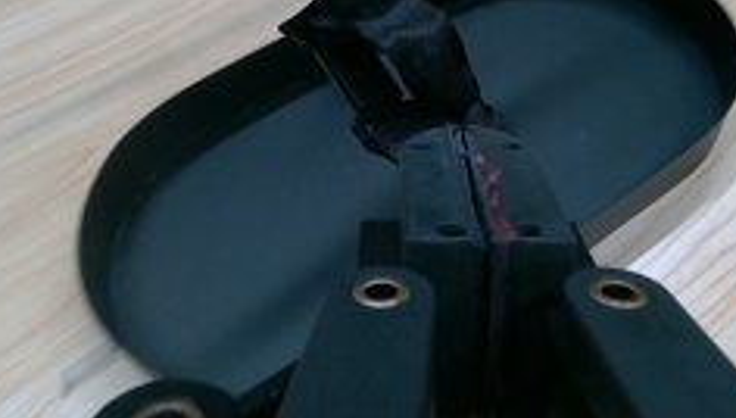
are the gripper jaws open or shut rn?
Shut, pressed together

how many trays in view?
One

I want to know how far the black oval tray at pixel [201, 288] is from the camera.
Approx. 26.8 centimetres

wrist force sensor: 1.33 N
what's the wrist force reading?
The wrist force sensor reads 1.33 N.

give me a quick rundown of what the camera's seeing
A dark gripper reaches in from the bottom of the frame, with a shiny black piece of material at its tip and a reddish streak on its jaws. Behind it is a dark oval tray with a raised rim, sitting on a light wood-grain surface.

Please verify whether the lens is less than 10 centimetres from point [35, 307].
No

